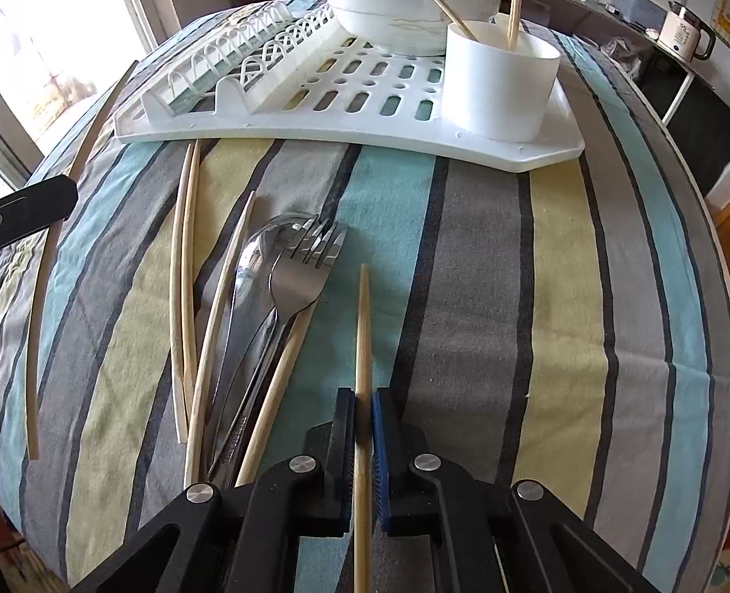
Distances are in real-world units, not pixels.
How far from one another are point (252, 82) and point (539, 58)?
8.57 inches

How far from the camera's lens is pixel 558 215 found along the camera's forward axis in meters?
0.160

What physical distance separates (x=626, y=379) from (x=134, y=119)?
1.300 feet

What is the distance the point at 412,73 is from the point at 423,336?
0.212 meters

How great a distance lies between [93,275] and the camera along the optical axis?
156 millimetres

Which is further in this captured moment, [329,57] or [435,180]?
[329,57]

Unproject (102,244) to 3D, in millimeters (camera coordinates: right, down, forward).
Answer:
(-171, -37, 165)

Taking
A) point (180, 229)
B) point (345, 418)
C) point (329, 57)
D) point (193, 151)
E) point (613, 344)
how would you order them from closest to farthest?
point (345, 418), point (613, 344), point (180, 229), point (193, 151), point (329, 57)

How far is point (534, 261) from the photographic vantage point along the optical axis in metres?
0.147

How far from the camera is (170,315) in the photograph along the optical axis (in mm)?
139

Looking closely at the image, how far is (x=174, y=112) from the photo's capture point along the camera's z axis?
20.4 centimetres

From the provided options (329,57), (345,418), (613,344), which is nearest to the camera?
(345,418)

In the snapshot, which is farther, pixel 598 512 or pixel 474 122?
pixel 474 122

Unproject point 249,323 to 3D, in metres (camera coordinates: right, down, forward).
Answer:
(-0.048, 0.011, 0.132)

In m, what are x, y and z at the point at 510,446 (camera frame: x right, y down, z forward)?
(0.059, 0.059, 0.113)

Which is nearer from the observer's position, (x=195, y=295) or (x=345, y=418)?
(x=345, y=418)

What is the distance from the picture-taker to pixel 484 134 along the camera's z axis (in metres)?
0.168

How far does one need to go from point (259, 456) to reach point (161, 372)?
6.4 cm

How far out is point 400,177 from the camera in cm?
17.1

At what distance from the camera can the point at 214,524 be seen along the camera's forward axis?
0.052m

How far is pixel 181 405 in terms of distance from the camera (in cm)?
12.1

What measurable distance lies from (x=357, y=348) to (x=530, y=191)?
134 millimetres

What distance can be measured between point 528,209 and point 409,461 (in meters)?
0.147
